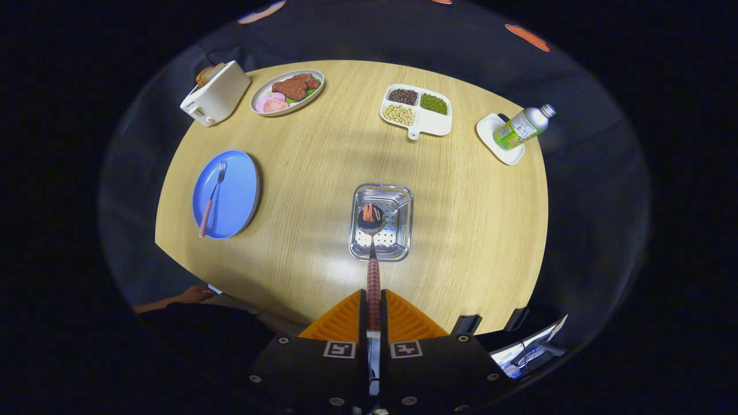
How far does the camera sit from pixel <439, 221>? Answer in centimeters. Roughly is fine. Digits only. 32
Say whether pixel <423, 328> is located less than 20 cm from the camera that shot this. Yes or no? Yes
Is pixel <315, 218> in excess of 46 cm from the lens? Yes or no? No
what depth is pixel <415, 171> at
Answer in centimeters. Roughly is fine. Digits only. 33
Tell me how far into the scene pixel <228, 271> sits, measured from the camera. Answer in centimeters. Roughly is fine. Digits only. 31
